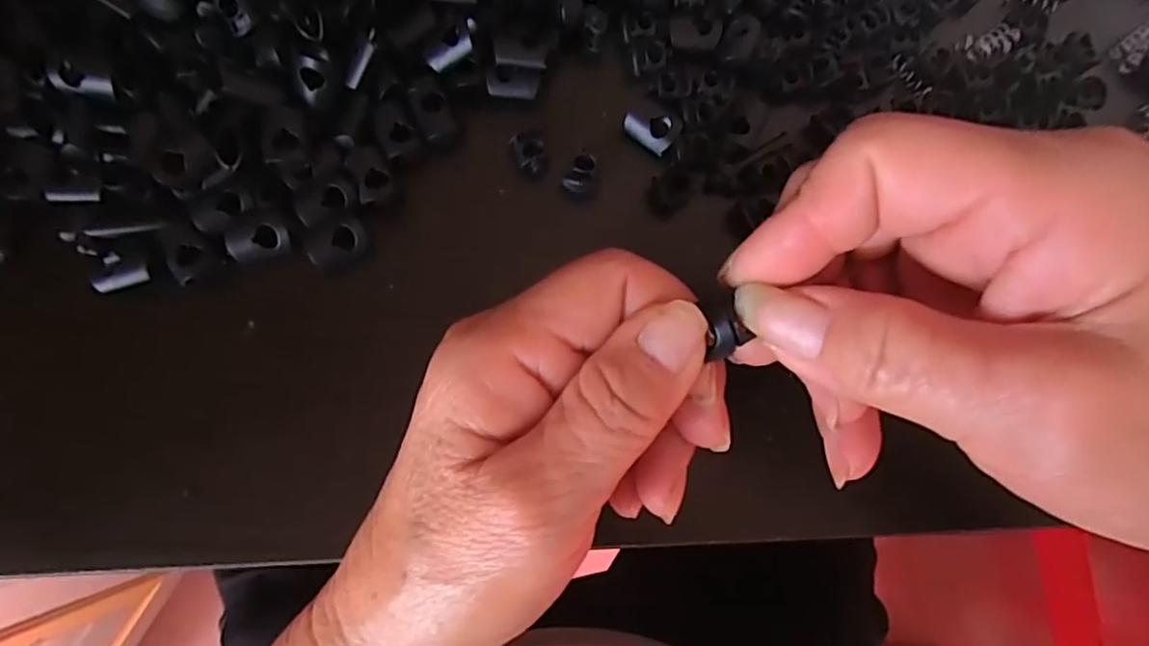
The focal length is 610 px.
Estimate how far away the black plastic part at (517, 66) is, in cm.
21.6
